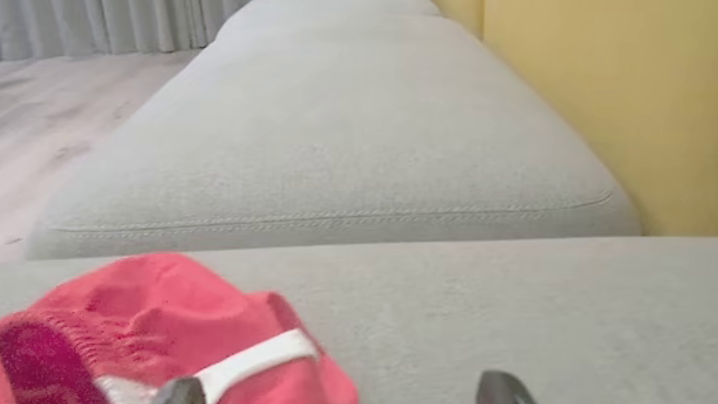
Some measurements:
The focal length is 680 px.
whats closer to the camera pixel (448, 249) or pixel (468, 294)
Pixel (468, 294).
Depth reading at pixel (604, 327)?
31 centimetres.
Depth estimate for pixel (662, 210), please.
62 centimetres.
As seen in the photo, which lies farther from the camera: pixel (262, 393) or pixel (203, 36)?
Pixel (203, 36).
